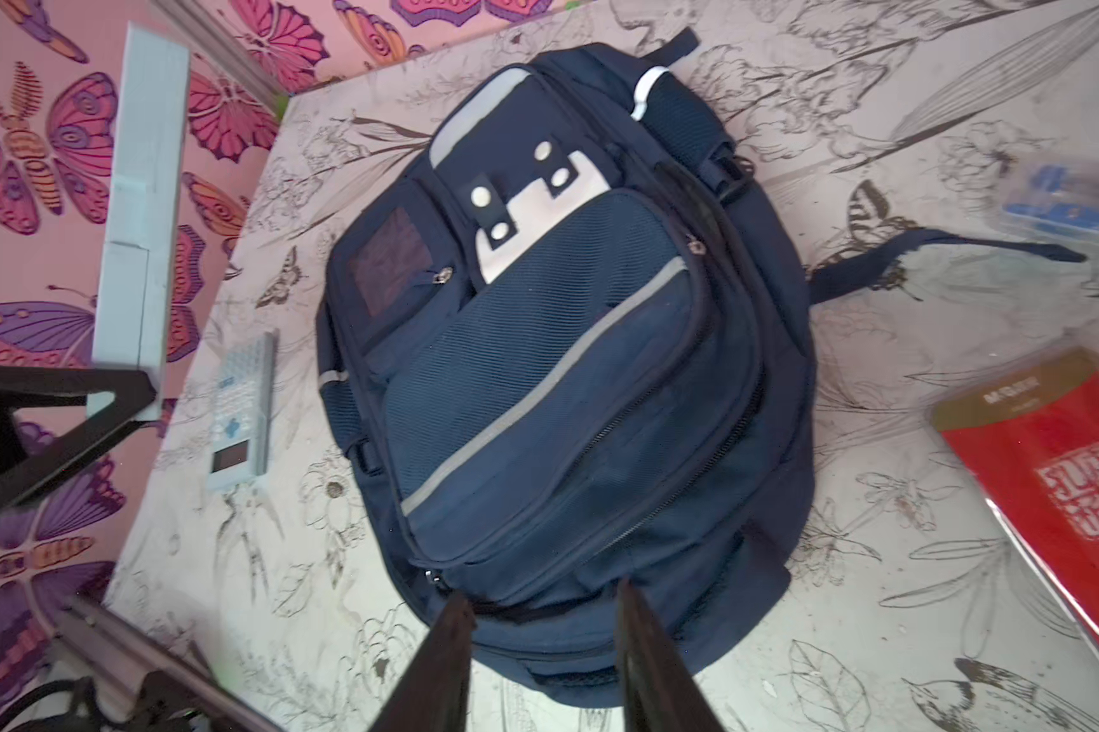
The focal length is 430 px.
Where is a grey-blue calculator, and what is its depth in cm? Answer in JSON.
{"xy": [242, 408], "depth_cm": 48.4}
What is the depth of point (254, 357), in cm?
50.2
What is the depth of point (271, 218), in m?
0.602
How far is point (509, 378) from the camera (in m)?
0.288
